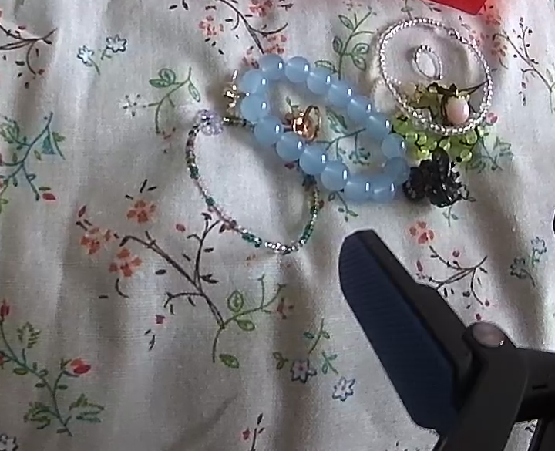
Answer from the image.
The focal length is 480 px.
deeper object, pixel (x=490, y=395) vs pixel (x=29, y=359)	Pixel (x=29, y=359).
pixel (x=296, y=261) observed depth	18 cm.
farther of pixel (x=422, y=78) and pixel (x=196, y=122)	Pixel (x=422, y=78).
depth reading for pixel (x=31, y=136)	16 cm.
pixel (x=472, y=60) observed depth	22 cm.
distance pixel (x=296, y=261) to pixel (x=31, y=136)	11 cm.
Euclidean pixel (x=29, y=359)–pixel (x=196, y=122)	11 cm.
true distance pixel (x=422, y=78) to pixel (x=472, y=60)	4 cm.
